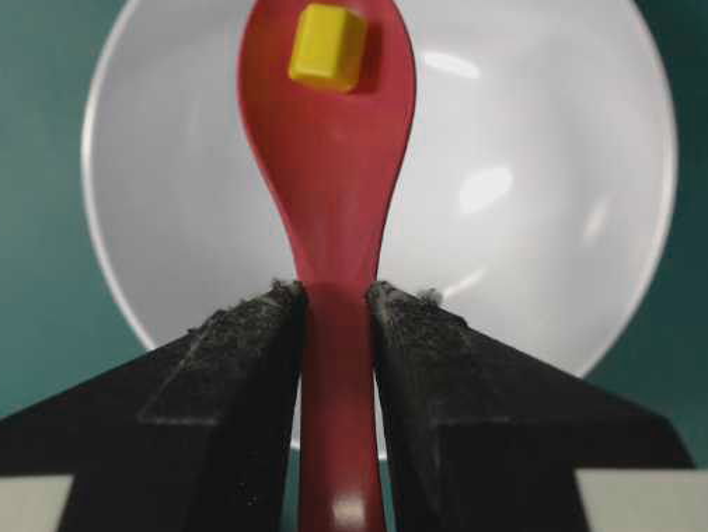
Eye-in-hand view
how far is it the spot at pixel (668, 47) to the spoon at pixel (331, 202)
I need it in meters. About 0.168 metres.
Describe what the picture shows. A dark gripper holds a red spoon carrying a small yellow block above a round white dish on a green surface.
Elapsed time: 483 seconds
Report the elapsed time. The elapsed time is 483 seconds.
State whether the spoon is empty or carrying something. Carrying something
Camera-wise, the bowl at pixel (543, 202) or the spoon at pixel (331, 202), which is closer? The spoon.
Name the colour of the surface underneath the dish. The surface is dark green.
In this photo, does the spot at pixel (668, 47) lie less than 0.6 metres from the point the shot was taken from? Yes.
